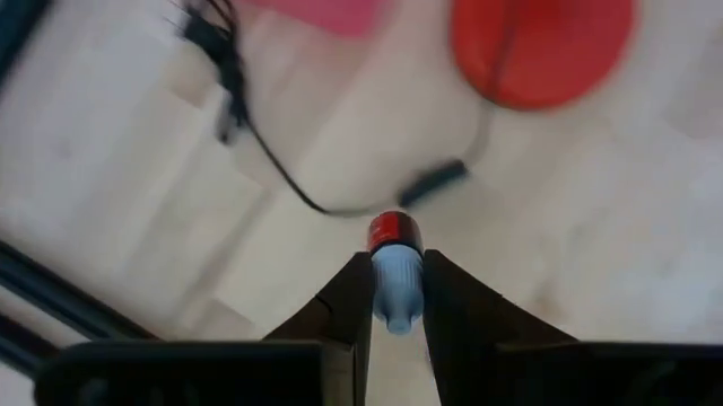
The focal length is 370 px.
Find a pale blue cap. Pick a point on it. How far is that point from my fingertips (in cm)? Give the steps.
Where the fingertips would meet: at (398, 269), depth ~ 11.0 cm
Pale blue cap: at (394, 270), depth ~ 9.7 cm
Forward = object depth - fingertip depth = 9.7 - 11.0 = -1.3 cm
Right of the fingertips ~ -0.2 cm
Down from the fingertips ~ -0.2 cm
Total distance = sqrt(forward**2 + right**2 + down**2) = sqrt((-1.3)**2 + (-0.2)**2 + (-0.2)**2) = 1.3 cm
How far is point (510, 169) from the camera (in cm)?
31.4
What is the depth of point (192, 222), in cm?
30.8
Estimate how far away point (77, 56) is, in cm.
30.3
